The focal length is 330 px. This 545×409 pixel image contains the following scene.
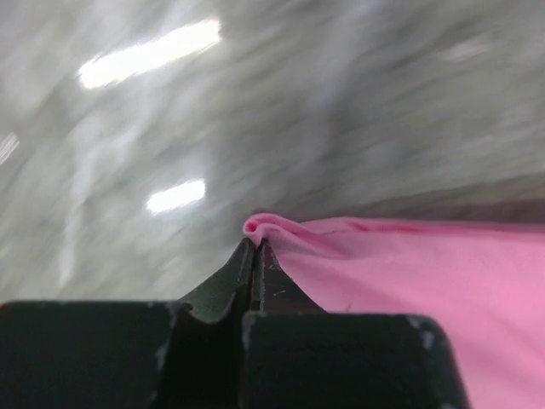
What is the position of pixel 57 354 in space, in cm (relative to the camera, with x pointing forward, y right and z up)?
(3.1, -2.0, -1.4)

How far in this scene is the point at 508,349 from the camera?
173 millimetres

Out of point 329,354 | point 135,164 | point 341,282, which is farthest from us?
point 341,282

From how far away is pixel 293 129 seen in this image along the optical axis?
12.9 centimetres

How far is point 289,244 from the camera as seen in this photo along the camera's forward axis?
14.9 centimetres

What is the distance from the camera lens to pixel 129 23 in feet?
0.364

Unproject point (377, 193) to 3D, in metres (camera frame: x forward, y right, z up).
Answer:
(0.143, 0.046, 0.006)

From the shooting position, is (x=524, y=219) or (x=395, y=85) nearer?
(x=395, y=85)

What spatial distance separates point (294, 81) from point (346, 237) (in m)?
0.070

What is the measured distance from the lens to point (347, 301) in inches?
6.31

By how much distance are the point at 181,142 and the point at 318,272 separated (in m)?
0.083

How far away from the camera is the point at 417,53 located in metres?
0.118

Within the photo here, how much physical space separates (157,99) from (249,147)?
0.038 meters

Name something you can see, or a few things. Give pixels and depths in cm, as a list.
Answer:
- pink cloth (265, 228): 14.5 cm

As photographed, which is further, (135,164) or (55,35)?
(135,164)

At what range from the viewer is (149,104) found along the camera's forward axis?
4.87 inches

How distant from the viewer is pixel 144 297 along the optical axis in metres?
0.167
